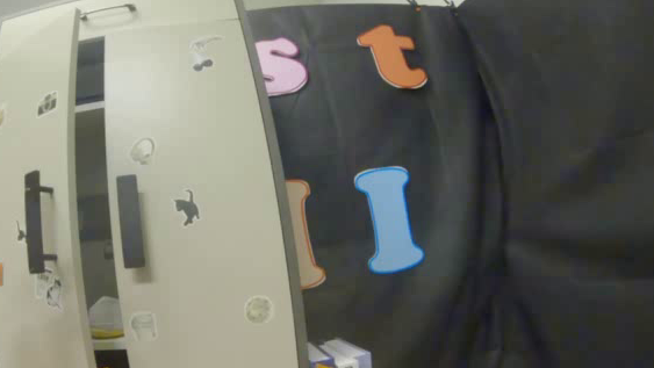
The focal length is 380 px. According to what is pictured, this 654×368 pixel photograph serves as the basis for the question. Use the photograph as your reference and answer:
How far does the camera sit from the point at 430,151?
3.586 feet

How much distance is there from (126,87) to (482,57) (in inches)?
44.50

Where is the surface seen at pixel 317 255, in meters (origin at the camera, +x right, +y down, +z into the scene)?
(-0.021, 0.219, 0.987)

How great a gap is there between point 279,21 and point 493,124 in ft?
2.622

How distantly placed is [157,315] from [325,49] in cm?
101.6

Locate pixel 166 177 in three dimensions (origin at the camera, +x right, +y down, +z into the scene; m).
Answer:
(-0.233, -0.014, 0.506)

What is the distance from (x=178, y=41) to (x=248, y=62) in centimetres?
13.5

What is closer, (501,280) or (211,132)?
(211,132)

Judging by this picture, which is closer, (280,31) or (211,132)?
(211,132)

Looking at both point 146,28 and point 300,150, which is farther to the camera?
point 300,150

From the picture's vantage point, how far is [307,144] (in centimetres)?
104.7

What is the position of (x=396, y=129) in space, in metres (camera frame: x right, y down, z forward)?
(0.216, -0.184, 1.093)

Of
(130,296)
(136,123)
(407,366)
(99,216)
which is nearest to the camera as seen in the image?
(130,296)

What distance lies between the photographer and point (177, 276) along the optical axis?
475mm

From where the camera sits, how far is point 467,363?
3.289 feet

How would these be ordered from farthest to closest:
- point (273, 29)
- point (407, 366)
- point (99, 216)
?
point (273, 29), point (407, 366), point (99, 216)

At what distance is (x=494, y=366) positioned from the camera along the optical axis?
40.40 inches

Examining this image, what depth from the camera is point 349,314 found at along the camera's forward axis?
97.0 centimetres

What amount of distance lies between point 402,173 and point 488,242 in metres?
0.366

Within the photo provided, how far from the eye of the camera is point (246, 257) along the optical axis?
512 millimetres

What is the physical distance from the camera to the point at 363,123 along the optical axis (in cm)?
108.4

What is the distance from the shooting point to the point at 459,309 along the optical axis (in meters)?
1.018

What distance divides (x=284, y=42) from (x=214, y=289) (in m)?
0.949
